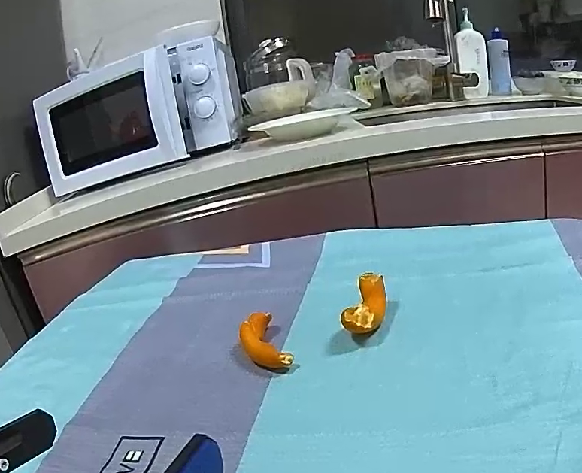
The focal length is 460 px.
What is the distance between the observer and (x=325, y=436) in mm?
243

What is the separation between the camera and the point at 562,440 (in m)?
0.188

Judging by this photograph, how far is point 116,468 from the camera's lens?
0.848ft

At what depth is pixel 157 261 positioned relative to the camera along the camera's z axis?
0.622m

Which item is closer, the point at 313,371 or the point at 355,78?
the point at 313,371

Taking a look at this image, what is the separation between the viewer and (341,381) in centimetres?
28.8

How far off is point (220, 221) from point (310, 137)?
23.8 cm

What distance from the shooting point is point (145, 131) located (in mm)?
913

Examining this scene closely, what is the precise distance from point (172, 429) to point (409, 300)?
211 mm

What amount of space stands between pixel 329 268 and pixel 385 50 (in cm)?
103.1

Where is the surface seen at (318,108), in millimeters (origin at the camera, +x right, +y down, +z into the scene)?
(58, -325, 1142)

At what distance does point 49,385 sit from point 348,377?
29.3 centimetres

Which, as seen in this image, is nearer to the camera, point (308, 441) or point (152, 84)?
point (308, 441)

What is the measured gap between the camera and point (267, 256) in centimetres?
53.5

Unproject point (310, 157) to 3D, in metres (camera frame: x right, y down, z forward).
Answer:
(0.029, -0.132, 0.767)

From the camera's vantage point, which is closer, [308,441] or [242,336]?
[308,441]

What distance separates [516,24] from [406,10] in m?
0.410

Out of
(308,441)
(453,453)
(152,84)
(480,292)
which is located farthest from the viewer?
(152,84)

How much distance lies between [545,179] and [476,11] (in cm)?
86.7

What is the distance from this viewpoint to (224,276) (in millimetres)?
513

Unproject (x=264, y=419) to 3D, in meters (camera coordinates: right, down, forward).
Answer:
(-0.020, 0.113, 0.273)

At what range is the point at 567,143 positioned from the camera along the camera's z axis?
0.760m

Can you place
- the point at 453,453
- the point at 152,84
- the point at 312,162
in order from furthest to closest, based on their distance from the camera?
the point at 152,84, the point at 312,162, the point at 453,453
